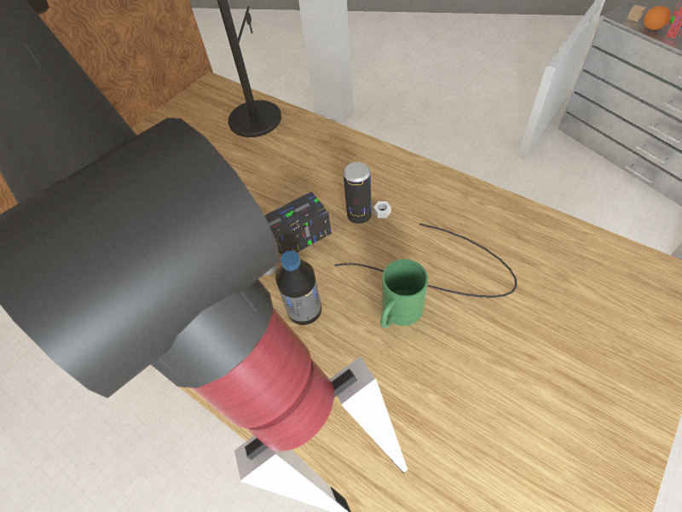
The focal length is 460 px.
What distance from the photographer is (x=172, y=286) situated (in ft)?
0.682

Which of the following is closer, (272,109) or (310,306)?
(310,306)

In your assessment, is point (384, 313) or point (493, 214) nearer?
point (384, 313)

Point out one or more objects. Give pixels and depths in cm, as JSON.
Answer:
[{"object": "nut", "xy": [382, 206], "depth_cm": 98.6}, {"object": "mug", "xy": [405, 284], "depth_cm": 85.0}, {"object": "bottle", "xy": [298, 289], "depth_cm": 74.8}]

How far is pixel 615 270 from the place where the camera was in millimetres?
863

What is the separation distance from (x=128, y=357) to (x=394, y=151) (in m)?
0.962

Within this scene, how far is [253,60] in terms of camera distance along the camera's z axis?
8.721 ft

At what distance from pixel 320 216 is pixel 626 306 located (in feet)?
1.911

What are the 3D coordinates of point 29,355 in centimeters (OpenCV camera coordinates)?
(-112.6, 35.9, 165.4)

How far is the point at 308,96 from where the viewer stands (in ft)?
7.933

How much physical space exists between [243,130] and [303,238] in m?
0.406

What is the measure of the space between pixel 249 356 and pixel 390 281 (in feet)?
1.931

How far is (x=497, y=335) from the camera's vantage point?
80.5cm

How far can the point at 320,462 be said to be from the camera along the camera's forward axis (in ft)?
2.318

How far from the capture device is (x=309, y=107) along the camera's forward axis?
2.362 m

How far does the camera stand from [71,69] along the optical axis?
11.22 inches

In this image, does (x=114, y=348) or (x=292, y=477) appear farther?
(x=292, y=477)

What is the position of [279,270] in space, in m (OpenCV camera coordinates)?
(-0.103, 0.025, 0.759)
